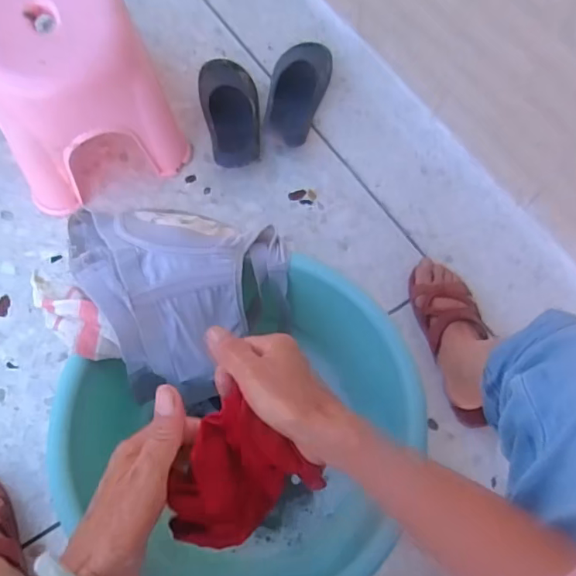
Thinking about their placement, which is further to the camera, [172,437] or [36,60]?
[36,60]

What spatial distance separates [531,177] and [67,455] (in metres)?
0.76

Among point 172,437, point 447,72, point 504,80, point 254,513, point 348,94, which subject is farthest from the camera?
point 348,94

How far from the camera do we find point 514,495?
33.3 centimetres

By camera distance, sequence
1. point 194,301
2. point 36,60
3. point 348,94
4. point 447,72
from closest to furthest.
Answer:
point 194,301, point 36,60, point 447,72, point 348,94

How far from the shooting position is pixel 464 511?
0.956ft

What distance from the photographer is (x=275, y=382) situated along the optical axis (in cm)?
34.3

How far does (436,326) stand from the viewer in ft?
2.42

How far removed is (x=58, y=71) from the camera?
68.6 cm

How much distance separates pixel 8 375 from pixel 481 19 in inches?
33.58

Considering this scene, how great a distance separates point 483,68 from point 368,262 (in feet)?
1.11

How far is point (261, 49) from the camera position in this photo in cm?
100.9

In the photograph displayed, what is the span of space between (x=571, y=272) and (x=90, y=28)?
0.80 metres

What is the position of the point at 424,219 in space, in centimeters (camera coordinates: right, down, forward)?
(22.9, -11.5, 86.6)

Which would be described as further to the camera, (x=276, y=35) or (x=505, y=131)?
(x=276, y=35)

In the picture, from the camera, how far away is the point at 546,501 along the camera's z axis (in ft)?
1.03

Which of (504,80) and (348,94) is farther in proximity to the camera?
(348,94)

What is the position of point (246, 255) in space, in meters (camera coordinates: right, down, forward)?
(-0.040, -0.031, 0.499)

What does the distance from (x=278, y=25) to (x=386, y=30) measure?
0.25 m

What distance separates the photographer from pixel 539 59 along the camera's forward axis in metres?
0.69

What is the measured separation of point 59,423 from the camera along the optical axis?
0.44 meters

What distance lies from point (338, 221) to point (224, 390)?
0.53 meters

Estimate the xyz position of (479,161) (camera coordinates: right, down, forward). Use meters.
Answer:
(0.333, -0.220, 0.897)
